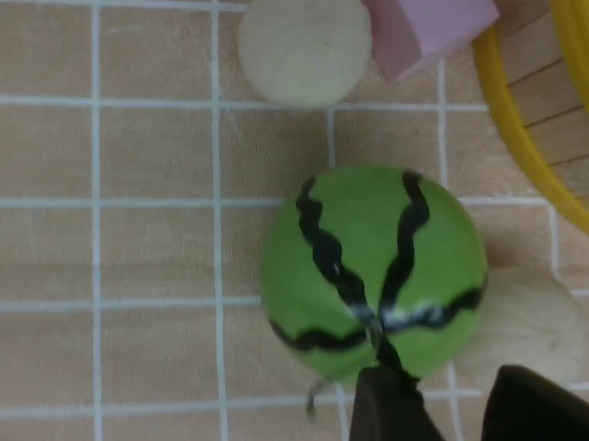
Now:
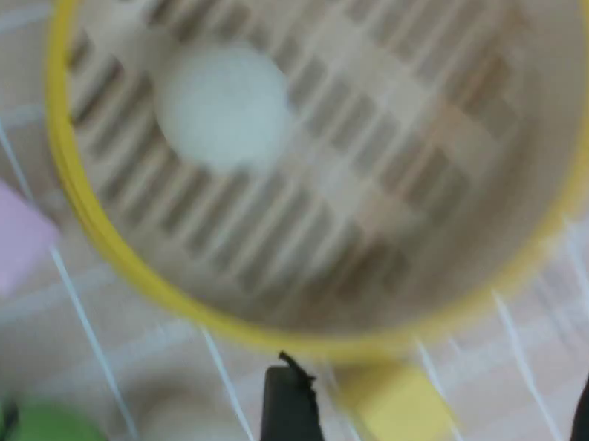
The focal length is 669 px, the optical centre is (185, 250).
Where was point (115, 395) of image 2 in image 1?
hidden
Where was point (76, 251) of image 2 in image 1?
[461, 76]
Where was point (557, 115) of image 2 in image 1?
out of view
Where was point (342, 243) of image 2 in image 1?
out of view
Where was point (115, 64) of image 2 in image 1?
out of view
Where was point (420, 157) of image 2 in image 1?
out of view
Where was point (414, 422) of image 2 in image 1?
out of view
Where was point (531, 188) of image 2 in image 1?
out of view
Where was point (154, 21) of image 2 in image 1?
out of view
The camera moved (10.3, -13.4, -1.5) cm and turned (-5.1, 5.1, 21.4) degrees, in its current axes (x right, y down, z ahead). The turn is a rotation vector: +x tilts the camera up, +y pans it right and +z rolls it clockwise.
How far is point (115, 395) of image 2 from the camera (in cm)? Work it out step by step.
In image 1: hidden, so can't triangulate
Estimated depth ≈ 31.0 cm
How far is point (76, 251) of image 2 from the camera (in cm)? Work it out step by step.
In image 1: (461, 76)
Lens distortion: small
With the camera's turn undone = (461, 76) rotated by (5.1, -5.1, -21.4) degrees = (310, -62)
Shift in y = -62 − 251 = -313 px
Pixels from centre = -62 − 250 = -312 px
Depth = (focal length × move down − pixels from centre × move ahead) ÷ shift = (669 × (-13.4) − (-312) × (-1.5)) ÷ (-313) = (-8964.6 − 468) ÷ (-313) = -9432.6 ÷ (-313) = 30.1 cm
